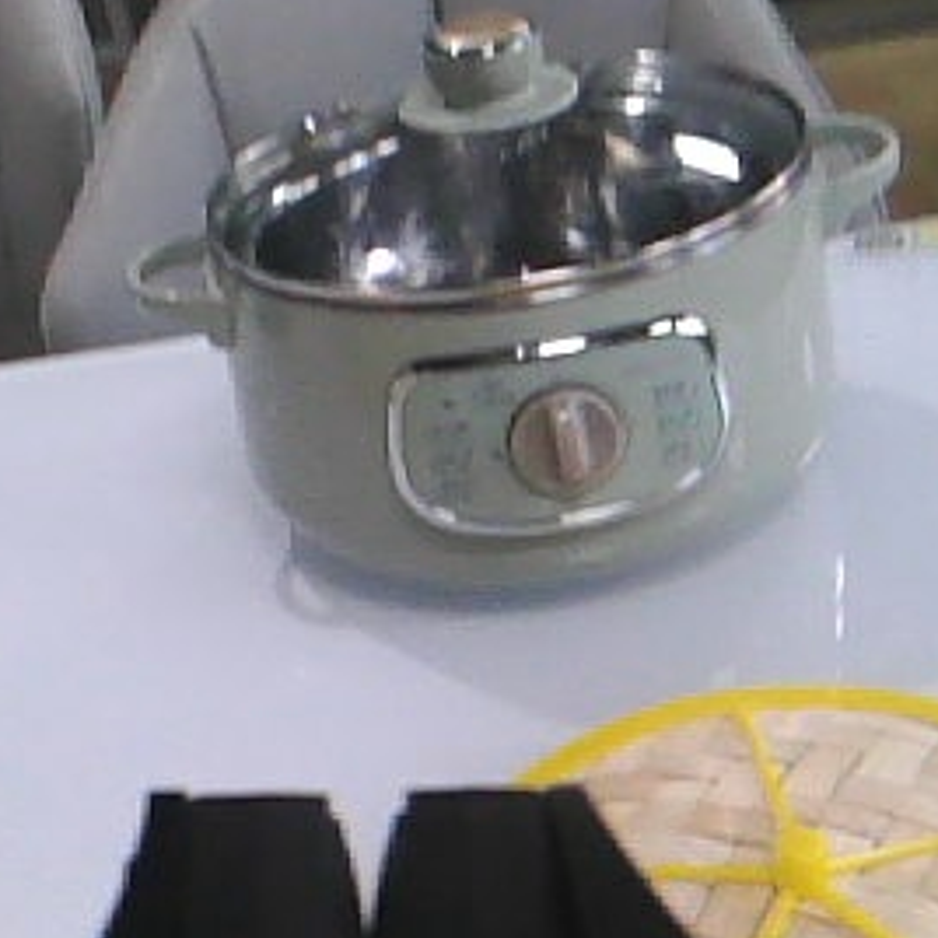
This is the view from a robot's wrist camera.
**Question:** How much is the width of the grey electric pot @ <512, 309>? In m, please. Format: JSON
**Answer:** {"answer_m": 0.246}

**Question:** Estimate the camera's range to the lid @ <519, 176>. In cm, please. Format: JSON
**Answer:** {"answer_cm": 64.9}

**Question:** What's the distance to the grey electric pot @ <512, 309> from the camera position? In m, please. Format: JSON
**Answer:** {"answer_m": 0.584}

